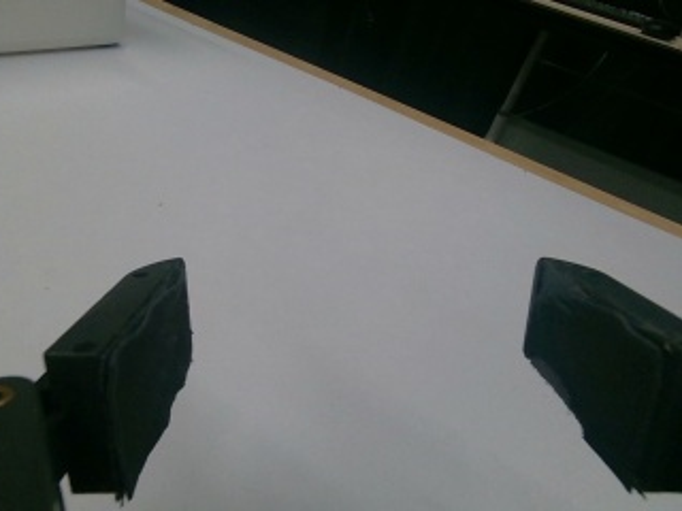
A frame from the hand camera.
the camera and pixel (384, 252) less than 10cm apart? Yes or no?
No

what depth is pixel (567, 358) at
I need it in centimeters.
The range from the camera to pixel (567, 358) is 8.6cm.

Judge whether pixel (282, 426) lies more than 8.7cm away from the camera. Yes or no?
Yes

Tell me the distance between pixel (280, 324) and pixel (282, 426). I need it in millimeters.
Straight-line distance, pixel (280, 324) to pixel (282, 426): 49mm.

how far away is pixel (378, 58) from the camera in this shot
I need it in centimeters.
From the viewpoint of this photo, pixel (378, 58) is 164.4cm away.

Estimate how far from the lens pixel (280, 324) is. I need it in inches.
From the viewpoint of this photo, pixel (280, 324) is 7.9in away.

